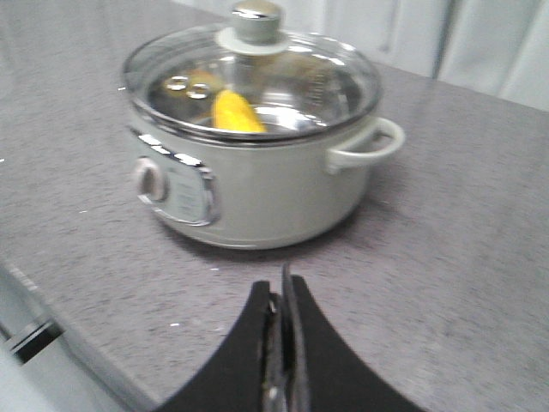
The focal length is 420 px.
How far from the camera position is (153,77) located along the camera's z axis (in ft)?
1.364

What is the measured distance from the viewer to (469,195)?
1.604 ft

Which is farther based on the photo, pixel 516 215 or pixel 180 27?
pixel 180 27

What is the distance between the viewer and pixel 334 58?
460mm

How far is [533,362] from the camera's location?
33.4cm

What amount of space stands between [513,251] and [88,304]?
40.5cm

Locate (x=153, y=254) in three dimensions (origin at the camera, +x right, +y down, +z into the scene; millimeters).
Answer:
(-115, 57, 413)

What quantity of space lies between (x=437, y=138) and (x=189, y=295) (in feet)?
1.311

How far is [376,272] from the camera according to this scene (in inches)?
15.76

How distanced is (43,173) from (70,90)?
0.218 meters

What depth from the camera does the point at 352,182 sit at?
0.386 meters

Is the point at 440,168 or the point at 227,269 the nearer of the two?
the point at 227,269

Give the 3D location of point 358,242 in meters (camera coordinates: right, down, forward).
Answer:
(0.088, 0.047, 0.429)

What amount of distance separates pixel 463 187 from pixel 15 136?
57.5 cm

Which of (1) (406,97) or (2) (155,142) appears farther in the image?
(1) (406,97)

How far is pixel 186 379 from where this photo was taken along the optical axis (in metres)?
0.319

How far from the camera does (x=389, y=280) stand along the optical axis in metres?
0.394
